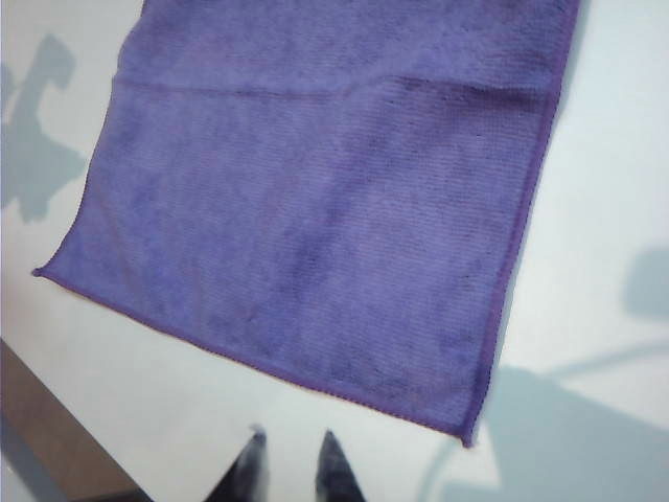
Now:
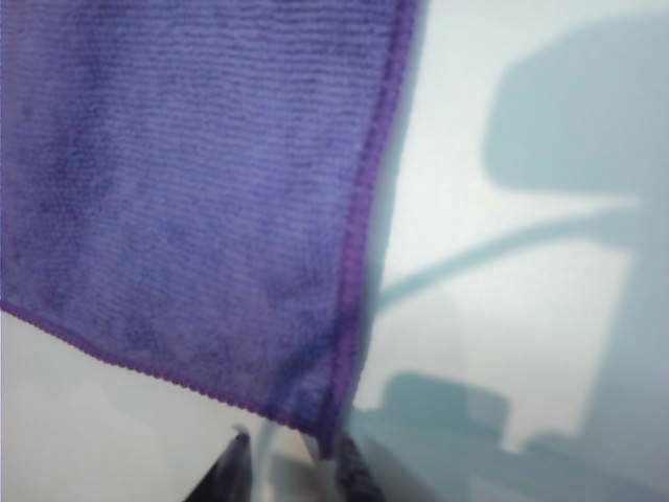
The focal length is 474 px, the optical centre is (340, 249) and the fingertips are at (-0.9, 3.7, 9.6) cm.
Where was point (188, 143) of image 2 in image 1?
[385, 260]
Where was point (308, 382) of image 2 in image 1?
[455, 401]
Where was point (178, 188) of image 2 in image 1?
[375, 284]
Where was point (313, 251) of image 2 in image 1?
[470, 321]
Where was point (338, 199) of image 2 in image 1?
[485, 295]
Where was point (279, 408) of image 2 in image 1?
[433, 418]
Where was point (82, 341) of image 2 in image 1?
[288, 375]
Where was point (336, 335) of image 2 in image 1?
[478, 371]
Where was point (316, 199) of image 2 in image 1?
[472, 294]
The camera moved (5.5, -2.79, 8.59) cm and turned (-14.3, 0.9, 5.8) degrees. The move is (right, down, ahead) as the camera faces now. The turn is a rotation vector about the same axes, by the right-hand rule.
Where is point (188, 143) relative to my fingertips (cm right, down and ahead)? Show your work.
Match in image 1: (385, 260)
Lens distortion: small
Without the rotation = (385, 260) rotated by (14.3, -0.9, -5.8) degrees = (373, 136)
Parallax in x = 373 - 188 = 185 px
Pixels from centre = 373 - 340 = 33 px
Depth = (focal length * move right - pixels from centre * move ahead) / parallax = (474 * 5.5 - 33 * 8.59) / 185 = (2607 - 283.47) / 185 = 2323.53 / 185 = 12.6 cm
Right of the camera = (x - centre x) * depth / focal length = (188 - 340) * 12.6 / 474 = -4.0 cm
Down from the camera = (y - centre y) * depth / focal length = (143 - 249) * 12.6 / 474 = -2.8 cm
From the fingertips = (right, down, depth) - fingertips = (-4.0, -2.8, 12.6) - (-0.9, 3.7, 9.6) = (-3.1, -6.5, 3.0) cm
If I closed now, would that point be between the fingertips? no
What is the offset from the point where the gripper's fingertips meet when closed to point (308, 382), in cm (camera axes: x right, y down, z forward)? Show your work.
Match in image 1: (455, 401)
Lens distortion: small
Without the rotation = (455, 401) rotated by (14.3, -0.9, -5.8) degrees = (451, 266)
Parallax in x = 451 - 308 = 143 px
Pixels from centre = 451 - 340 = 111 px
Depth = (focal length * move right - pixels from centre * move ahead) / parallax = (474 * 5.5 - 111 * 8.59) / 143 = (2607 - 953.49) / 143 = 1653.51 / 143 = 11.6 cm
Right of the camera = (x - centre x) * depth / focal length = (308 - 340) * 11.6 / 474 = -0.8 cm
Down from the camera = (y - centre y) * depth / focal length = (382 - 249) * 11.6 / 474 = 3.3 cm
From the fingertips = (right, down, depth) - fingertips = (-0.8, 3.3, 11.6) - (-0.9, 3.7, 9.6) = (0.1, -0.4, 2.0) cm
If I closed now, would that point be between the fingertips? no
